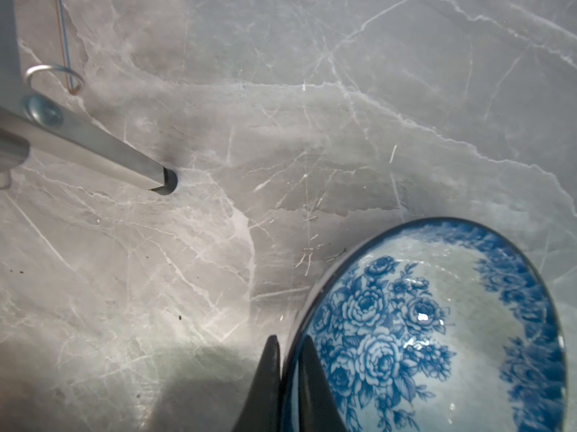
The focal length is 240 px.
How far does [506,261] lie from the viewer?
0.336 feet

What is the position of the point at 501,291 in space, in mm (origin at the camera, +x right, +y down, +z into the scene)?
(96, 31, 109)

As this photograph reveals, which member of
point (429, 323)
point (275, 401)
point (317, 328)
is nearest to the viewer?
point (275, 401)

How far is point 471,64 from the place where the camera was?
0.158 m

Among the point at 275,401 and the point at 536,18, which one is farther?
the point at 536,18

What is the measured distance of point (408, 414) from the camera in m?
0.119

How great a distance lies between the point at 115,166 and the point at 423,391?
17.6 cm

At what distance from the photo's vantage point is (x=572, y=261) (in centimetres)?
14.7

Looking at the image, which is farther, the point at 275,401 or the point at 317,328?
the point at 317,328

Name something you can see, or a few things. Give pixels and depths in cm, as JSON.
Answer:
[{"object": "white bowl", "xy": [438, 318], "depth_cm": 12.4}]

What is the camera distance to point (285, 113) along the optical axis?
0.157 m

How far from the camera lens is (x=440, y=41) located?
159 mm

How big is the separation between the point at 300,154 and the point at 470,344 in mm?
131

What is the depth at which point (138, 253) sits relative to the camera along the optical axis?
152 millimetres

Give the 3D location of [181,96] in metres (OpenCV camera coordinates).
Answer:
(-0.071, -0.074, 0.159)

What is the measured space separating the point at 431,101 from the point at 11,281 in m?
0.287

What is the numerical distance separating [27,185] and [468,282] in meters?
0.260

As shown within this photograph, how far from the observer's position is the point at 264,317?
0.148m
